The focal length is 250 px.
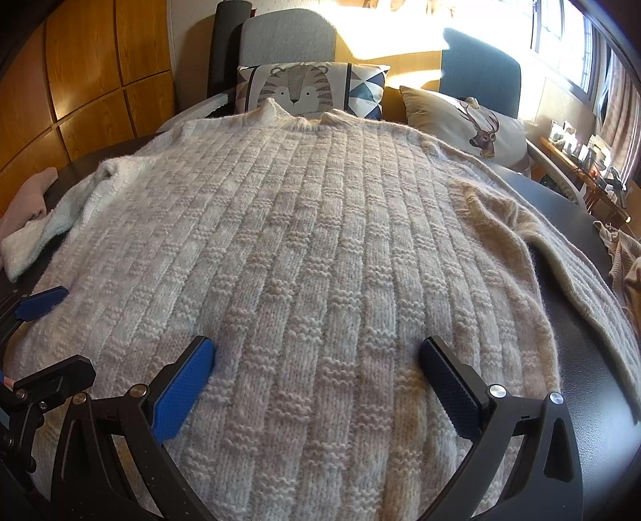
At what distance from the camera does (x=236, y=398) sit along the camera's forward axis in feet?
0.30

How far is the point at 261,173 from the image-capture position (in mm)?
212

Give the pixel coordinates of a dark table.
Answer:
[592,360]

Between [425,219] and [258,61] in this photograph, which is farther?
[258,61]

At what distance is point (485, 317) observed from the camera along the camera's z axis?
119mm

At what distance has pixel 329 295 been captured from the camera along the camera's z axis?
0.424 ft

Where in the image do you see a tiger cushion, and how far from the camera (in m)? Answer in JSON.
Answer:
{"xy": [308, 86], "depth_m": 0.625}

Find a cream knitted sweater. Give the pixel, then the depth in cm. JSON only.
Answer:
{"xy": [313, 249], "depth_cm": 15.0}

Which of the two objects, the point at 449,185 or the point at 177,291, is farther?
the point at 449,185

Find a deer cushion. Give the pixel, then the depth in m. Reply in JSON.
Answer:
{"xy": [468, 124], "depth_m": 0.575}

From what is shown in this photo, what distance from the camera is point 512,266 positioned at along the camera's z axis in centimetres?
14.6

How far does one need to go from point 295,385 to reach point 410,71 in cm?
96.9

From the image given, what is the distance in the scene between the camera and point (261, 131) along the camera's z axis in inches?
10.85

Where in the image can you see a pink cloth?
(28,196)

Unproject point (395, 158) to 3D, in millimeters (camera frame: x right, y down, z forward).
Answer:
(87, -122, 244)

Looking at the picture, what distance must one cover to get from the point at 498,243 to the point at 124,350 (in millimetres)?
268

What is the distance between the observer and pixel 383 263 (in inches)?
5.68

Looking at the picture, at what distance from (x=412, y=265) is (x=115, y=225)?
0.24 m

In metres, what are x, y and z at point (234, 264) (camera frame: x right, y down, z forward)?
(-0.049, -0.002, 0.140)

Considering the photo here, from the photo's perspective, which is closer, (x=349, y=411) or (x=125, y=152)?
(x=349, y=411)

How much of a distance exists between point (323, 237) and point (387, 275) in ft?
0.16

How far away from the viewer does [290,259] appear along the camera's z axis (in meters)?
0.14
